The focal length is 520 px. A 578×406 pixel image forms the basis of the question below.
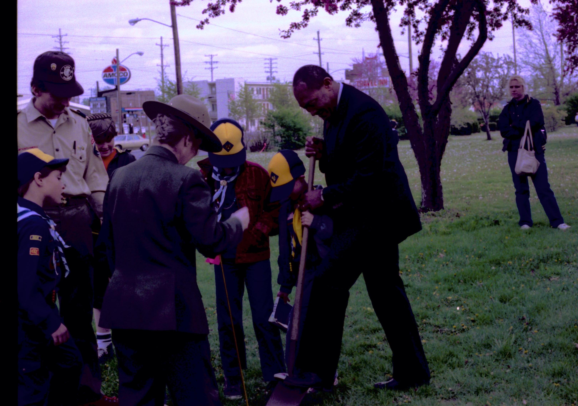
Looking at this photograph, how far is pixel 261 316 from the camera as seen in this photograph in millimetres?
4055

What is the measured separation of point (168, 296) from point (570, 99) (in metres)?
38.2

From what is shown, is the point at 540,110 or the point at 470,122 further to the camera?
the point at 470,122

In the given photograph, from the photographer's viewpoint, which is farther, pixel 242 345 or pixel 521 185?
pixel 521 185

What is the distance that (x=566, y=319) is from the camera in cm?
455

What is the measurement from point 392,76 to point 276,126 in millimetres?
35041

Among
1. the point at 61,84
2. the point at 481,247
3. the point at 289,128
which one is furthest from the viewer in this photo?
the point at 289,128

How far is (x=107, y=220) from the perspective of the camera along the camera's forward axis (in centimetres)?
273

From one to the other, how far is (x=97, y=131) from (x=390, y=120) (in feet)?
9.74

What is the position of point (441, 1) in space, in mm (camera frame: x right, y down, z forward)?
(2685, -3547, 9195)

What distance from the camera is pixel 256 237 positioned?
13.1 feet

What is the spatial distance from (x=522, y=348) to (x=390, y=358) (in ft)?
3.40

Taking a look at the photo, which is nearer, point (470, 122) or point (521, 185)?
point (521, 185)

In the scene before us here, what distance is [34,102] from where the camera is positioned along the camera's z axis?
12.4 feet

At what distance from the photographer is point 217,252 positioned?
2.59m

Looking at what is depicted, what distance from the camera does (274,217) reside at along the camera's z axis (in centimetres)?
413

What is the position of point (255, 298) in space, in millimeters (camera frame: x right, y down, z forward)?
(-263, 746, 4070)

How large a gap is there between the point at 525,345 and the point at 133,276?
127 inches

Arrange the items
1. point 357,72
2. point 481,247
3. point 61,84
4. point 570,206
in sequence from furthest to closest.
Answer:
point 357,72 > point 570,206 > point 481,247 > point 61,84

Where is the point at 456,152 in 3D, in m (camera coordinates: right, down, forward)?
(8.63, -2.61, 26.94)

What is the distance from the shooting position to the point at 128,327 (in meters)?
2.48

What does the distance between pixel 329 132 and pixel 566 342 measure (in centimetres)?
249

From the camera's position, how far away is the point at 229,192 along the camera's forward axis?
4.06 metres
